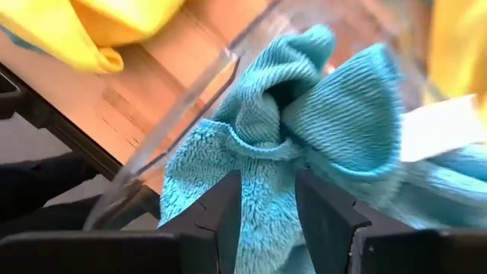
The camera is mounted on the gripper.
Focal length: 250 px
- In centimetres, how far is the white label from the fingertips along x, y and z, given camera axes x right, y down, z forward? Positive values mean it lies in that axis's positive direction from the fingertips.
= 7.0, -2.3, -0.7
